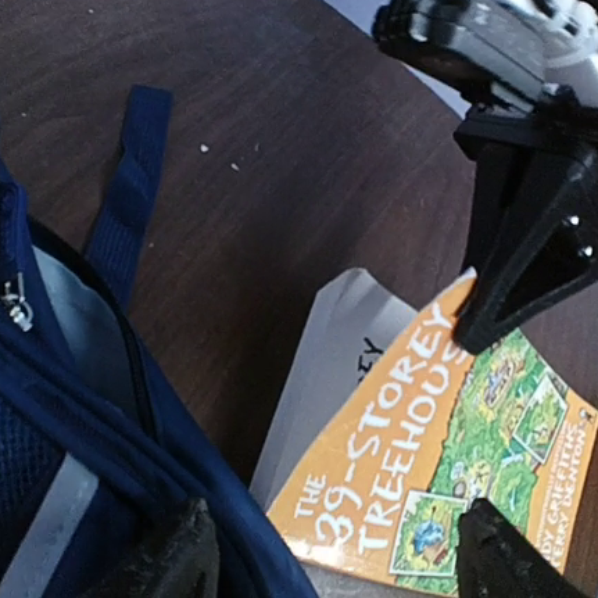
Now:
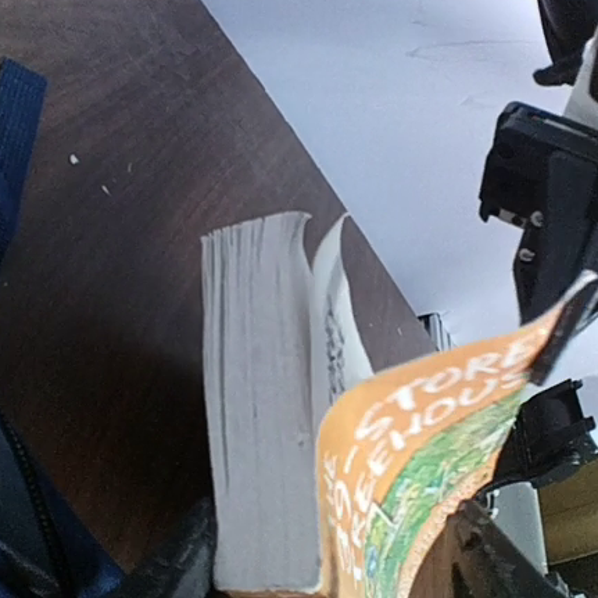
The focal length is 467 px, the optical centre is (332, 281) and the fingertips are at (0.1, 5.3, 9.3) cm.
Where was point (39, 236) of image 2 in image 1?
[177, 209]
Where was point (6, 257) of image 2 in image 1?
[149, 226]
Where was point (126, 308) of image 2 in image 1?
[258, 255]
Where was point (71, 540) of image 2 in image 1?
[173, 424]
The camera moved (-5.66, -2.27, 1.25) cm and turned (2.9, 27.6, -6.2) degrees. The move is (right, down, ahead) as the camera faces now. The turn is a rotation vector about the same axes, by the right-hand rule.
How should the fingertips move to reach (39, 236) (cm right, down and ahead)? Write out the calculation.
Match in image 1: (177, 209)
Lens distortion: too large to triangulate
Depth: about 15.0 cm
Right of the camera: about -10.9 cm
Down from the camera: about -1.7 cm
From the fingertips = (right, down, depth) - fingertips = (-10.9, -1.7, 15.0) - (0.1, 5.3, 9.3) = (-11.0, -7.0, 5.7) cm
Between the fingers? no
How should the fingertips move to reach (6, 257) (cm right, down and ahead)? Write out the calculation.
Match in image 1: (149, 226)
Lens distortion: too large to triangulate
Depth: about 13.4 cm
Right of the camera: about -11.2 cm
Down from the camera: about -0.8 cm
From the fingertips = (right, down, depth) - fingertips = (-11.2, -0.8, 13.4) - (0.1, 5.3, 9.3) = (-11.3, -6.1, 4.1) cm
Between the fingers? no
